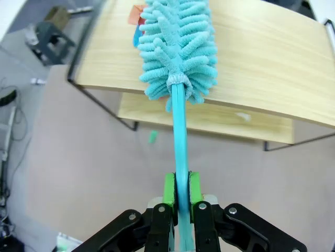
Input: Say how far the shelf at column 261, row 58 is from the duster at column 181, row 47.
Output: About 12.7cm apart.
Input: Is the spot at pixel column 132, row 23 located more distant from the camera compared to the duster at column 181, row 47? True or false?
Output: true
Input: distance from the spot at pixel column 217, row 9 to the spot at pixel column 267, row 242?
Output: Roughly 28.4cm.
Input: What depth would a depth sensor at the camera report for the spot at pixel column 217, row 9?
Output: The depth is 23.7cm.
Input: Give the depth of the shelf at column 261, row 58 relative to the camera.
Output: Maybe 21.8cm.
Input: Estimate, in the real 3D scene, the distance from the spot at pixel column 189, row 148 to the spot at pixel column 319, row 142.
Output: The distance is about 46.0cm.
